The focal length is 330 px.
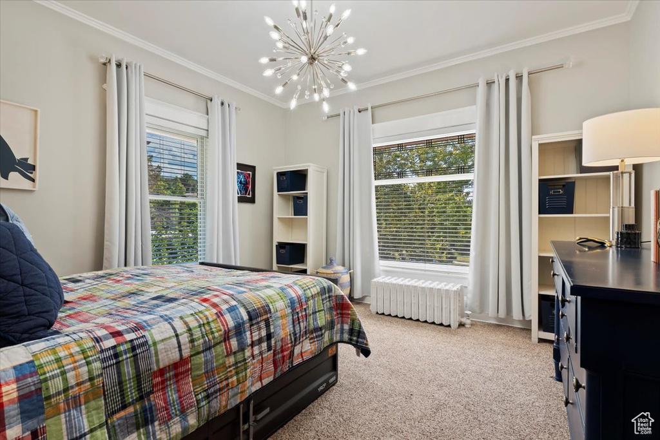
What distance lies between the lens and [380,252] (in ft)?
13.4

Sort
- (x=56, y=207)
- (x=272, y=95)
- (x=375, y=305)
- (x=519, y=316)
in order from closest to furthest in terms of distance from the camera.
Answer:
(x=56, y=207), (x=519, y=316), (x=375, y=305), (x=272, y=95)

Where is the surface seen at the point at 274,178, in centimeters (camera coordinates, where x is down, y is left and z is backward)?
(-55, 73, -435)

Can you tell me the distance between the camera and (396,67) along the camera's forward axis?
3.64 m

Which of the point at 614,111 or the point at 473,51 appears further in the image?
the point at 473,51

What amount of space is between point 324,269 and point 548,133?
2595 millimetres

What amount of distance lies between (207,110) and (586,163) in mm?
3505

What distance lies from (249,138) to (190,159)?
0.86 metres

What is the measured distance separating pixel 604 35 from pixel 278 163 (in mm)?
3674

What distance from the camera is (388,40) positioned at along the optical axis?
309 centimetres

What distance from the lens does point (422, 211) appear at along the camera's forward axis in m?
3.79

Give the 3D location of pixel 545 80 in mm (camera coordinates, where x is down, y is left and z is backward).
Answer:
(-1295, -2006, -3057)

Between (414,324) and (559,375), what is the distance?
143 cm

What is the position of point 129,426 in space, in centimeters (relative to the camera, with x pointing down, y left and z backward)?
(62, 61, -99)

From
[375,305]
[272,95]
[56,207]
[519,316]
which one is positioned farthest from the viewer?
[272,95]

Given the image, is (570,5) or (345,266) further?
(345,266)

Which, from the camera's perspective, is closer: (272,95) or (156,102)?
(156,102)

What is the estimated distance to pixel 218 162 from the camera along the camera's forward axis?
3.62 metres

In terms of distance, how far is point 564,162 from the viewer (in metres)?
2.97

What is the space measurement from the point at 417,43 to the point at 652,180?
2165 millimetres

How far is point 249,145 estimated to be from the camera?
13.8ft

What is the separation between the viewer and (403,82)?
150 inches

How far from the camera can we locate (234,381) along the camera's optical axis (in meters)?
1.31
